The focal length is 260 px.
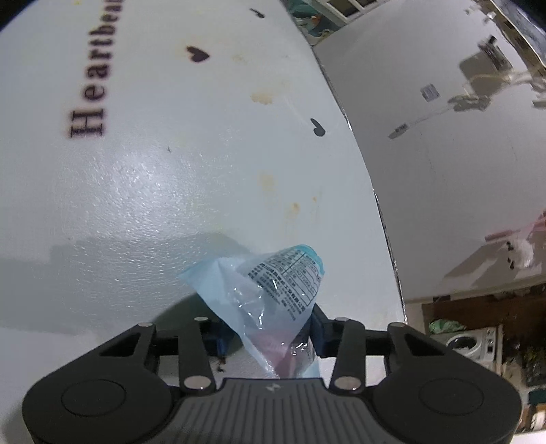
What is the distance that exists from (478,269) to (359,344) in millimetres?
821

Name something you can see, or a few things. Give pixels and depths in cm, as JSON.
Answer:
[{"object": "white table", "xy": [153, 188], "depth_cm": 15.2}]

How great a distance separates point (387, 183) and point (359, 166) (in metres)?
0.56

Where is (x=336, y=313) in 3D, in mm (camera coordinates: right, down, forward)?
(63, 63, 241)

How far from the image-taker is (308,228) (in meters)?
0.24

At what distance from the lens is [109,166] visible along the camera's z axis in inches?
5.26

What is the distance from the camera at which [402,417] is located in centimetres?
4.4

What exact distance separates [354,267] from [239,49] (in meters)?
0.30

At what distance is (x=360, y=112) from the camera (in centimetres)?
81.9

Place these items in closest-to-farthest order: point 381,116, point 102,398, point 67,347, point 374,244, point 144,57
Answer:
1. point 102,398
2. point 67,347
3. point 144,57
4. point 374,244
5. point 381,116

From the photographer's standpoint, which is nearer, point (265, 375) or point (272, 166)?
point (265, 375)

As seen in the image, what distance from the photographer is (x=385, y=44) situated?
65.4 centimetres

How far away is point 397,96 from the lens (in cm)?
69.9

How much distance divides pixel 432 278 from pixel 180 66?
888 mm

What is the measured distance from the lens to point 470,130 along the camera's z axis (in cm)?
54.5

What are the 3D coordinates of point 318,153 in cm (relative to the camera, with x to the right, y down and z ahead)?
(5.4, -11.0, 28.0)

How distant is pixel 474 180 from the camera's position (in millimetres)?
577

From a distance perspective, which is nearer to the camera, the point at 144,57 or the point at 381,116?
the point at 144,57
